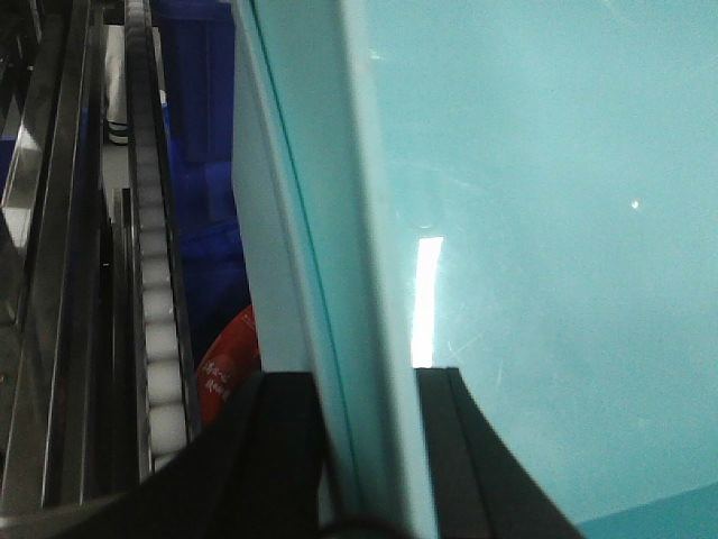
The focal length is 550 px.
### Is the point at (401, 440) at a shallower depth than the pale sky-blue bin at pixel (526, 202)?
Yes

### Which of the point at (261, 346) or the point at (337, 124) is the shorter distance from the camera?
The point at (337, 124)

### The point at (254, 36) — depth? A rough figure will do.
0.13 m

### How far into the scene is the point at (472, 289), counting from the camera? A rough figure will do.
0.21 m

